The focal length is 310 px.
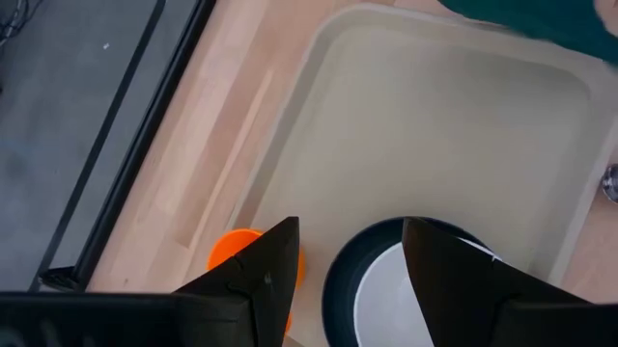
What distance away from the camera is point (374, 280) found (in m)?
0.30

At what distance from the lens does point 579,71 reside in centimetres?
33.3

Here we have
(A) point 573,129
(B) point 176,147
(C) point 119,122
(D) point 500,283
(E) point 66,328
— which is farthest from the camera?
(C) point 119,122

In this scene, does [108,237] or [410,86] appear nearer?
[410,86]

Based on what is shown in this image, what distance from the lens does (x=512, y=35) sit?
1.139 ft

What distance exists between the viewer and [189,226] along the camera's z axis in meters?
0.46

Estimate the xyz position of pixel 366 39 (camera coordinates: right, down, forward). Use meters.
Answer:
(0.074, -0.188, 0.424)

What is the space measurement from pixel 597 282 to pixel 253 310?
0.39 metres

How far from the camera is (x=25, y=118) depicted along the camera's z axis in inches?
83.64

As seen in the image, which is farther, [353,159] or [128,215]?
[128,215]

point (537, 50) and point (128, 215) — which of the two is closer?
point (537, 50)

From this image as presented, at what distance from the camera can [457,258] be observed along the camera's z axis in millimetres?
72

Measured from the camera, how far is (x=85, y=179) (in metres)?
1.86

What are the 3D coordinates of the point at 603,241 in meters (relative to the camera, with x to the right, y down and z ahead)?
(0.289, 0.064, 0.307)

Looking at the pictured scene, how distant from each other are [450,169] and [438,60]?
14.0cm

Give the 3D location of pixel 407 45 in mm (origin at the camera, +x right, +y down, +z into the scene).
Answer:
(125, -171, 404)

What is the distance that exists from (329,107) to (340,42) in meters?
0.10

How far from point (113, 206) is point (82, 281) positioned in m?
0.13

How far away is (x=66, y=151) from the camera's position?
1.94 metres

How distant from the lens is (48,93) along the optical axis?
2.10 metres

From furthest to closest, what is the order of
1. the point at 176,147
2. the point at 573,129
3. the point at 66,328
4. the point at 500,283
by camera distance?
the point at 176,147 → the point at 573,129 → the point at 500,283 → the point at 66,328

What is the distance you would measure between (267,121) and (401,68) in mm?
195

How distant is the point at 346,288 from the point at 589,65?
353 mm
